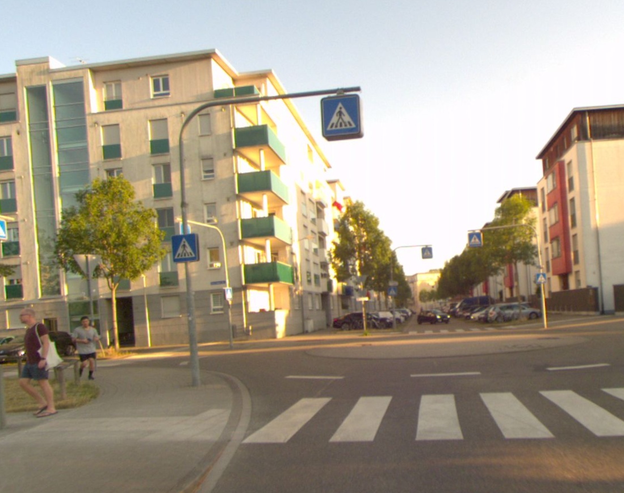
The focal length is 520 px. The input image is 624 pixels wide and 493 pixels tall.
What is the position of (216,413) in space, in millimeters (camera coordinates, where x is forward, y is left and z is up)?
(8832, 1541, -2817)

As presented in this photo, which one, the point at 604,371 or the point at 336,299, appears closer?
the point at 604,371

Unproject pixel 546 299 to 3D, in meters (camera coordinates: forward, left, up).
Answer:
(45.43, -22.23, -4.81)

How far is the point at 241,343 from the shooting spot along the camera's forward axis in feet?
102

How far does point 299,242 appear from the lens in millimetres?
40992

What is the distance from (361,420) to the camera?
7.36 m

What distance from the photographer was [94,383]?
49.6 feet

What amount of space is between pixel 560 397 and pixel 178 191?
30.7m

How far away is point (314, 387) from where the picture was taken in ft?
35.9

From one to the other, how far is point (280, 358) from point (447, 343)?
7056mm

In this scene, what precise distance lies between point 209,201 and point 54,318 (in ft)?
43.1

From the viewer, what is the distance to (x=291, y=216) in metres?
39.9

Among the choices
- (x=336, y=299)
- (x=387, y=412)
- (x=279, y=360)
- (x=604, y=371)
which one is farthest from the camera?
(x=336, y=299)

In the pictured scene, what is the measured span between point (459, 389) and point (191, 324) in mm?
26916

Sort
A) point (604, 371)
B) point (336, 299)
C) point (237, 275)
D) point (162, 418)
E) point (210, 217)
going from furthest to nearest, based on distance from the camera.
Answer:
point (336, 299)
point (210, 217)
point (237, 275)
point (604, 371)
point (162, 418)

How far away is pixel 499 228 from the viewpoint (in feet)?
113

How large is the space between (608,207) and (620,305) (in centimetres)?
871

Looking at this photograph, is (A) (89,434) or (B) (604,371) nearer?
(A) (89,434)

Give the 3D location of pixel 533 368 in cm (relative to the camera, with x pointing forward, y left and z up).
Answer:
(1141, -532, -289)

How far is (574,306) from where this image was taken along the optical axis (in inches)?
1462

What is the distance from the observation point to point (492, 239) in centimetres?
3435

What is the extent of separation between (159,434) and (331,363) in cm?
897

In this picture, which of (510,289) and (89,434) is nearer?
(89,434)
